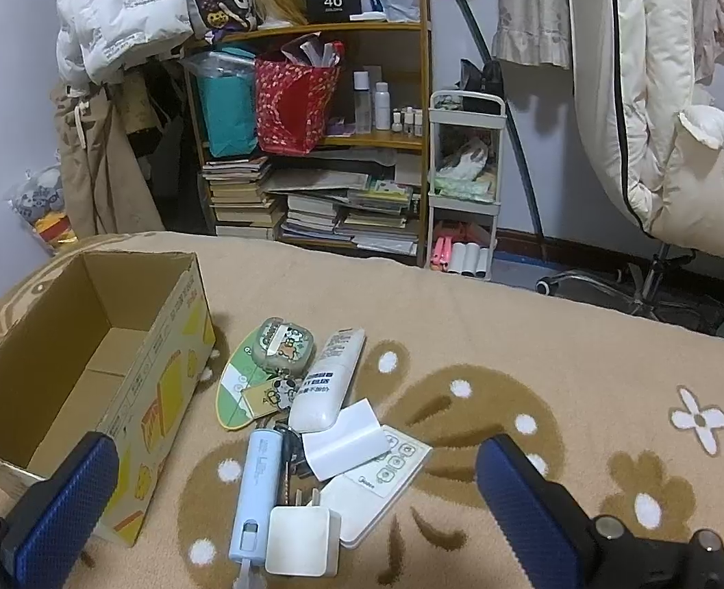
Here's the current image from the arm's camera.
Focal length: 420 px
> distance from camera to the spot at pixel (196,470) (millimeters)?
about 315 mm
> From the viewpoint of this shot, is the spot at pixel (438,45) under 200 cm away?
yes
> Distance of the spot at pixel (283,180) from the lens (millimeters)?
about 1240 mm
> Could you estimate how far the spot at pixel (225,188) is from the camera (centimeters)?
about 123.4 cm
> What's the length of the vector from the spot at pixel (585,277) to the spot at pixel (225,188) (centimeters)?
about 112.4 cm
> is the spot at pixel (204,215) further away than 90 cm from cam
yes
